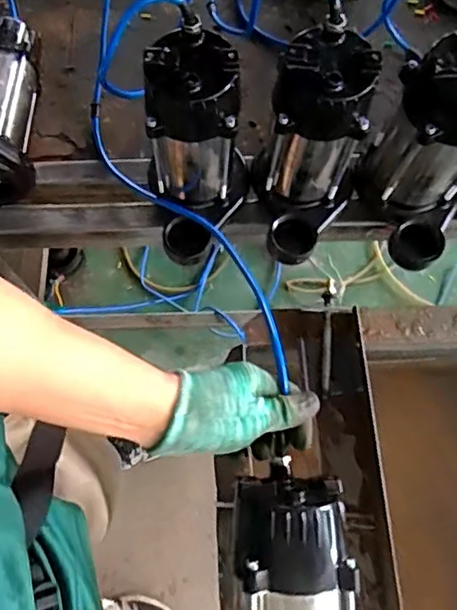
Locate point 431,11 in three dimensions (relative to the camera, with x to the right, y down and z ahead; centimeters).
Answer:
(30.2, -44.5, 82.1)

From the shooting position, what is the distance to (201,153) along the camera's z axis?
571 mm

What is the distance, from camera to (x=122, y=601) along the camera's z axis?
1.294m

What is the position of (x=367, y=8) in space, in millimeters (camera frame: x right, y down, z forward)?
(209, -454, 824)

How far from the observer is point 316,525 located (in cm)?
47.0

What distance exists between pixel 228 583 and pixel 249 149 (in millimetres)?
481

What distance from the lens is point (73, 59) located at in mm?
763

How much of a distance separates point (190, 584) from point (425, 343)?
2.935ft

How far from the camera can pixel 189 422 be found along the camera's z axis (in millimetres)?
457

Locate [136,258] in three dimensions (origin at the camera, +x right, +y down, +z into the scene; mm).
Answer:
(-246, -136, 1489)

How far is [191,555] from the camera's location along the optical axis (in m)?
1.341

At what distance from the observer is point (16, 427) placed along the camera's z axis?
0.579 m

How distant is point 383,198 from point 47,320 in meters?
0.419

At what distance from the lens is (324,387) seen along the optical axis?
0.637m

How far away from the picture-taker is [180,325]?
1.284 metres

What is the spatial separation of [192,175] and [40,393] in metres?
0.310
